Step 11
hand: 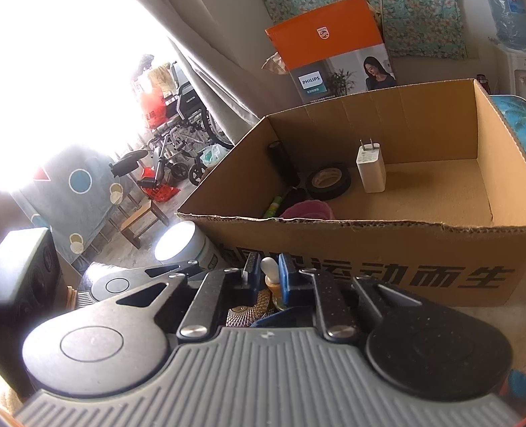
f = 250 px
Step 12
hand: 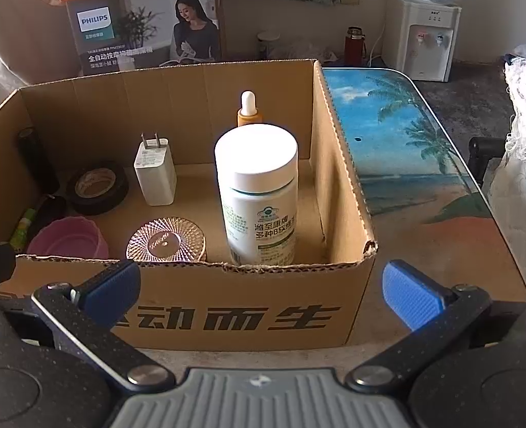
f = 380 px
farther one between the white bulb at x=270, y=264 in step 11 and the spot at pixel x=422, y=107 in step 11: The spot at pixel x=422, y=107 in step 11
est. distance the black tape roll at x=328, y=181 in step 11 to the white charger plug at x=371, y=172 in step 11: 80 millimetres
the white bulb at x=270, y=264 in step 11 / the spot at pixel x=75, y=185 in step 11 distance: 2338 millimetres
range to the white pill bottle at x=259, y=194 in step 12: 237 millimetres
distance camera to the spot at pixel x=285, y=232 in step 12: 271 millimetres
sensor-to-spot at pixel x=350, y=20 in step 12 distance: 1535 millimetres
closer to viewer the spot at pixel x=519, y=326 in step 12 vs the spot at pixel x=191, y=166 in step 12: The spot at pixel x=519, y=326 in step 12
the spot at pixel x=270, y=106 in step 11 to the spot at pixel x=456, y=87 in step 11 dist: 1301 millimetres
